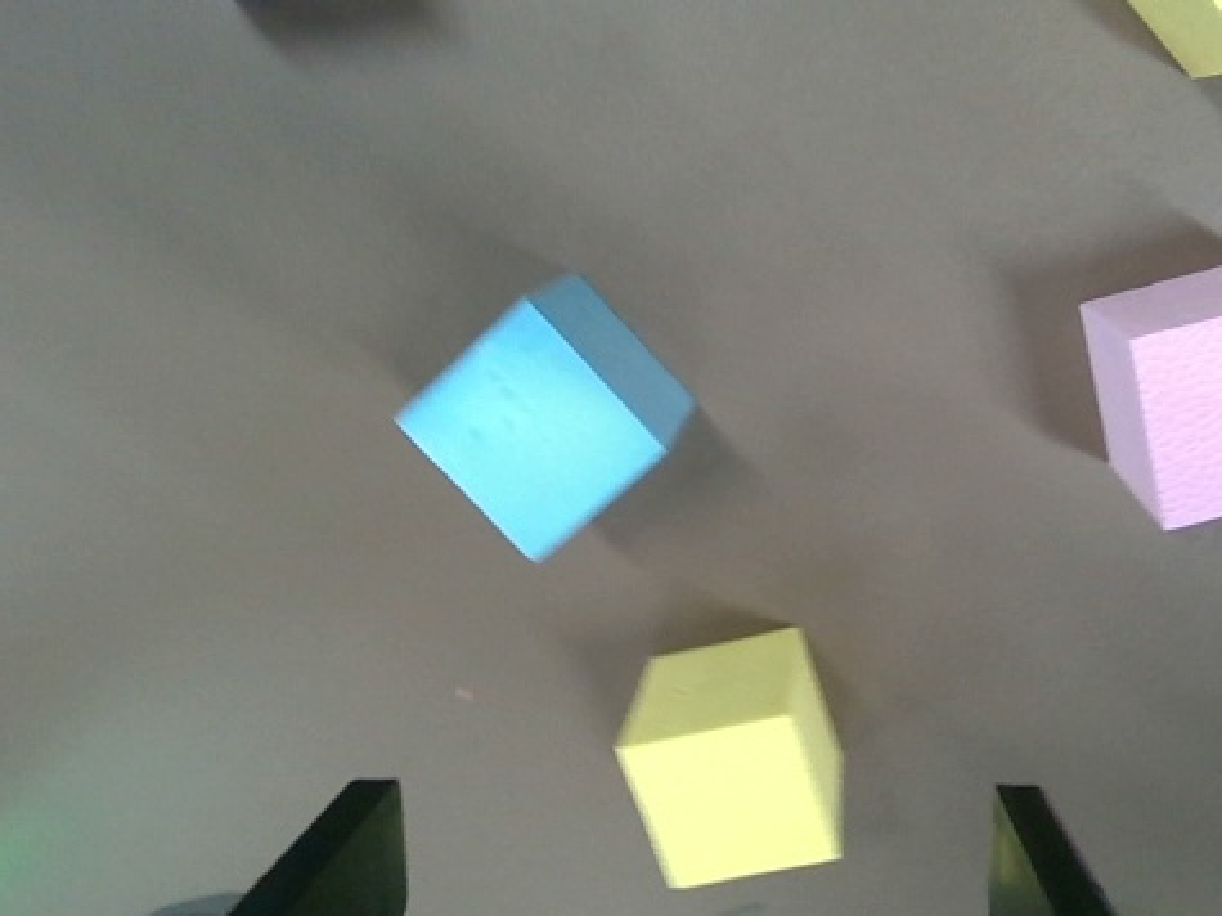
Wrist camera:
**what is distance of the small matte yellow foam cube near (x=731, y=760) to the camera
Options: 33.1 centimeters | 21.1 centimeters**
33.1 centimeters

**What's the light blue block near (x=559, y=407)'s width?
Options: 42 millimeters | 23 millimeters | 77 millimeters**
77 millimeters

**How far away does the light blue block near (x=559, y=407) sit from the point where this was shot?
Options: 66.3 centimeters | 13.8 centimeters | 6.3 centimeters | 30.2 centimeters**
30.2 centimeters

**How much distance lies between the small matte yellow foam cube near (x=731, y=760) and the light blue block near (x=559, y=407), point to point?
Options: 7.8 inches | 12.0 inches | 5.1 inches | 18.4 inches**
5.1 inches

